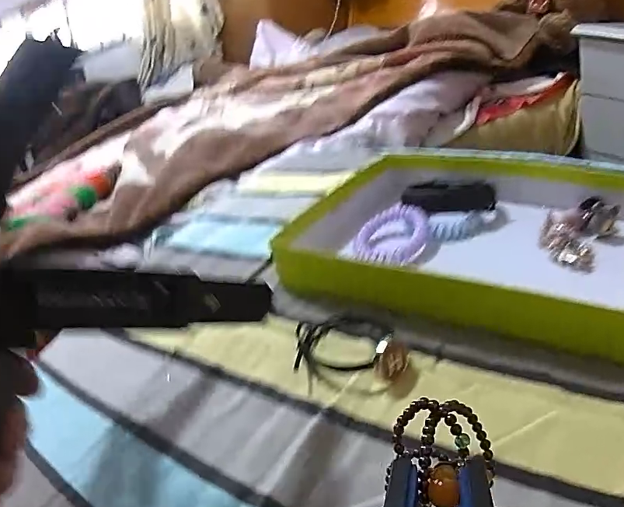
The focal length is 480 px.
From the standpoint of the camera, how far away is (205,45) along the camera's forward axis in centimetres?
262.2

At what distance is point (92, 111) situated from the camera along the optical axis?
227.1 centimetres

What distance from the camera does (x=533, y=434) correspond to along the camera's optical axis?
0.533ft

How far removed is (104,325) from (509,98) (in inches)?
40.71

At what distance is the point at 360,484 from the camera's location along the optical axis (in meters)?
0.169

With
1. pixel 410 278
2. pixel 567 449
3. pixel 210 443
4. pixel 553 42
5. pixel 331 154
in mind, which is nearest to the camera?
pixel 567 449

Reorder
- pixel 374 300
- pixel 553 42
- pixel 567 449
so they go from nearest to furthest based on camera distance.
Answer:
pixel 567 449
pixel 374 300
pixel 553 42

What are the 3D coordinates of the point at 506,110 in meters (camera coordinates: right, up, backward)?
(0.394, 0.325, -0.942)

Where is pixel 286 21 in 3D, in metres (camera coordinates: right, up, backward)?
(-0.180, 1.105, -2.096)

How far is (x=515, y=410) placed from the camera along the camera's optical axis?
0.577 ft

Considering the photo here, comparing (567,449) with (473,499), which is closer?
(473,499)

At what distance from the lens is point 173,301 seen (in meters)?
0.143

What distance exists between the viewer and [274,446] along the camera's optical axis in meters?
0.198

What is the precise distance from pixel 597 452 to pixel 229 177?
668 millimetres

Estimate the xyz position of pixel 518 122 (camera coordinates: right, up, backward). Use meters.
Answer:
(0.419, 0.297, -0.932)

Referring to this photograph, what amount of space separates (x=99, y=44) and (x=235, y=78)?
1.248 meters

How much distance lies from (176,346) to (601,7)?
1276mm

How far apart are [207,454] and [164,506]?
3.3cm

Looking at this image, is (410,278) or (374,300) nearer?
(410,278)

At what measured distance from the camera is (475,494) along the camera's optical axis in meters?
0.085

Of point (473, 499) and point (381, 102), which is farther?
point (381, 102)

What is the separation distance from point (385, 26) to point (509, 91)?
1234mm

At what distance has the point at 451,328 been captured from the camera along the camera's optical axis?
0.230 m
